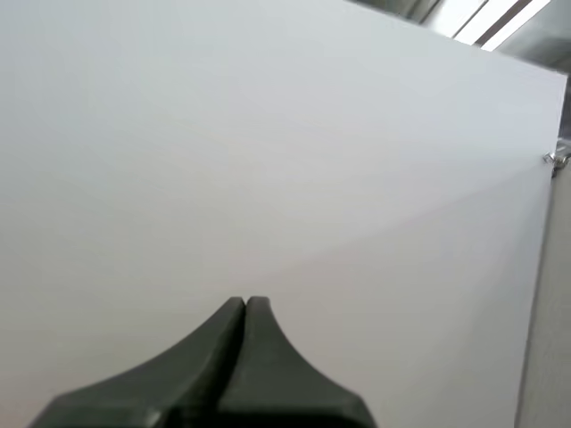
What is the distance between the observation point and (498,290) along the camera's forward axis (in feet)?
1.675

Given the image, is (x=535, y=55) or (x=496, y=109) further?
(x=535, y=55)

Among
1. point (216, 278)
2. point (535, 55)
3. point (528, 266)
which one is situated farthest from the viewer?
point (535, 55)

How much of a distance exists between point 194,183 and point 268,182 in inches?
4.14

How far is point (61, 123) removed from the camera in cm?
48.5

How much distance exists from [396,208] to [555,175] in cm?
27.3

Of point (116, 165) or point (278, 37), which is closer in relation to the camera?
point (116, 165)

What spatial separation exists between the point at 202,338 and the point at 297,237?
41.4 centimetres

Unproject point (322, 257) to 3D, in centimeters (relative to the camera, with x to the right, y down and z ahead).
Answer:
(5.0, 5.7, 49.4)

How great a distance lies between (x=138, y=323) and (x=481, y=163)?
555 mm

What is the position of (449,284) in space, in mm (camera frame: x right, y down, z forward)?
(237, 99, 505)

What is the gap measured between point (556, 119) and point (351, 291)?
43.7 cm

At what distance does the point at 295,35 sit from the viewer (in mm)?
531

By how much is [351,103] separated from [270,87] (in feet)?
0.410

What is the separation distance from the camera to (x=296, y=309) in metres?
0.484

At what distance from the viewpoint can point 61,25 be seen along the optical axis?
0.505 meters

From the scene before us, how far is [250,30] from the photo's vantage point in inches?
20.72

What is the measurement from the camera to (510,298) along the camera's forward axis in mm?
511

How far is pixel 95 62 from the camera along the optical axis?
0.501m

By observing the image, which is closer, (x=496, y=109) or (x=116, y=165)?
(x=116, y=165)

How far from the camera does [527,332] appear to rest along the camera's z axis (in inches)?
19.96

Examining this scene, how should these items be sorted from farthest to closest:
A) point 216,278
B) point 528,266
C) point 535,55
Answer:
point 535,55 → point 528,266 → point 216,278

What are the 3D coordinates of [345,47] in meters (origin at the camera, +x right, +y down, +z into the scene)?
(0.090, -0.265, 0.535)
